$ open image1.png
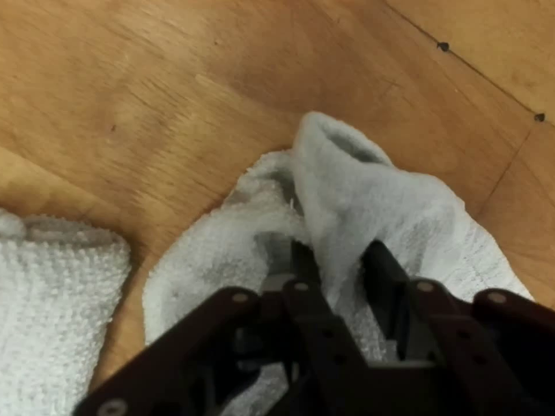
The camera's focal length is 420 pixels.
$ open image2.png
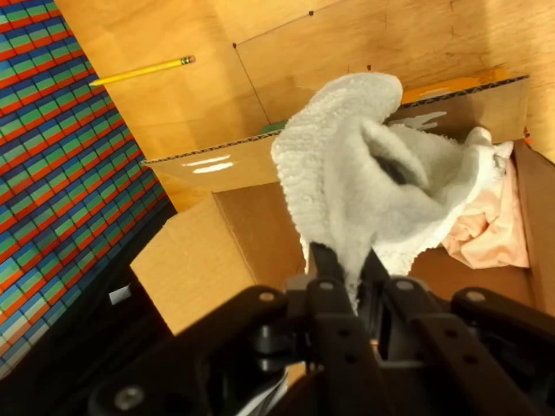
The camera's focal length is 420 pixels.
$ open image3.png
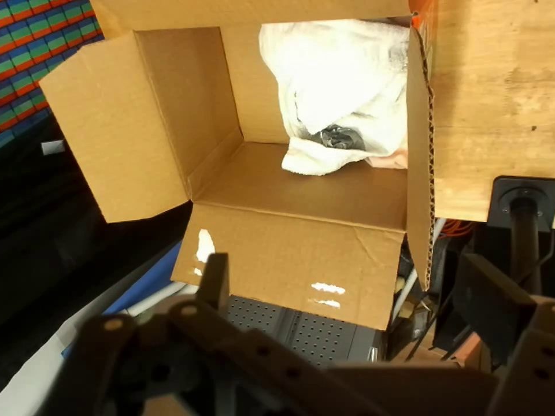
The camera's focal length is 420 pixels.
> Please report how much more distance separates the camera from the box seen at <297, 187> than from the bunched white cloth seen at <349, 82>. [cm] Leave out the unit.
8.4
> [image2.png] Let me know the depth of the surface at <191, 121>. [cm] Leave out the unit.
60.1
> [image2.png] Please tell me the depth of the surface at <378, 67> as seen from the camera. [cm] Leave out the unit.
47.7
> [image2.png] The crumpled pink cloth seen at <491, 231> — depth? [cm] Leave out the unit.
47.8
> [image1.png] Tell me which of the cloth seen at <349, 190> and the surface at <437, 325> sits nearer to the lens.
surface at <437, 325>
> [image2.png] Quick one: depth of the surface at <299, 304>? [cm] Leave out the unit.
12.6
